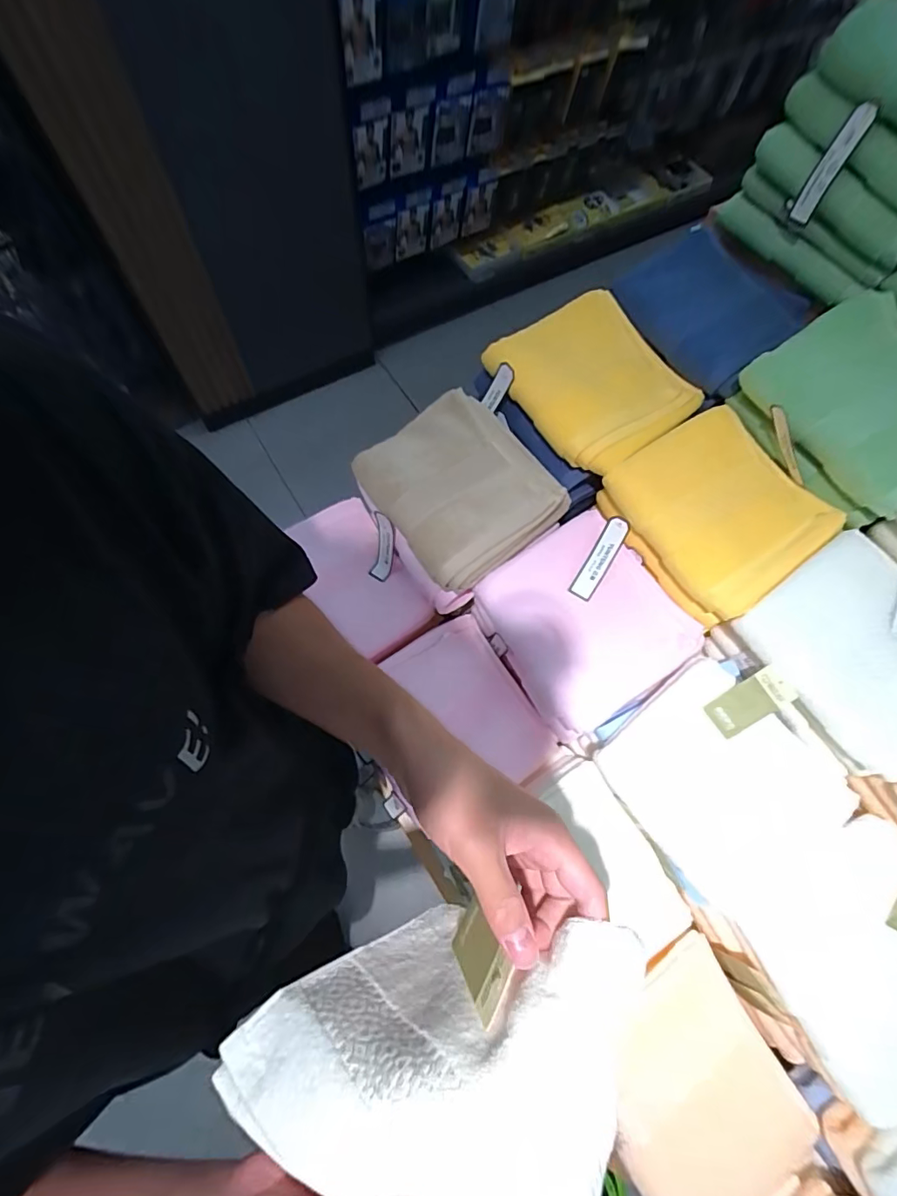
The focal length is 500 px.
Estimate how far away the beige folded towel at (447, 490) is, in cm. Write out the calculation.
Endpoints: (405, 425), (514, 556)
True span ≈ 19.2 cm
Span in pixels = √((514 - 405)² + (556 - 425)²) = 170 px
Depth = focal length · true span / span in pixels = 500 · 19.2 / 170 = 56.5 cm
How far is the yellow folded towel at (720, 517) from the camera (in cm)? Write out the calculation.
Endpoints: (656, 440), (780, 584)
True span ≈ 21.2 cm
Span in pixels = √((780 - 656)² + (584 - 440)²) = 190 px
Depth = focal length · true span / span in pixels = 500 · 21.2 / 190 = 55.8 cm
